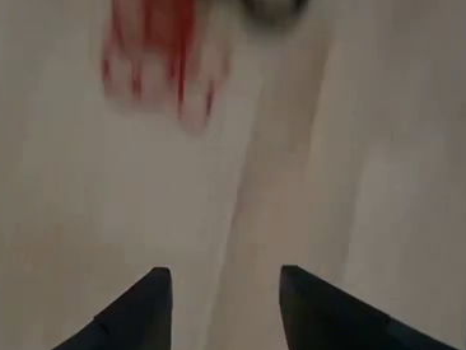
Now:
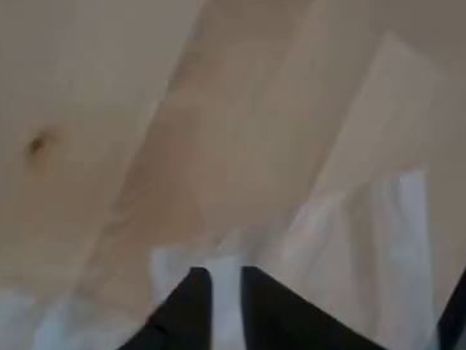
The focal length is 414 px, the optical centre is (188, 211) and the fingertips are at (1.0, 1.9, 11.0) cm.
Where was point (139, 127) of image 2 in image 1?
[213, 275]
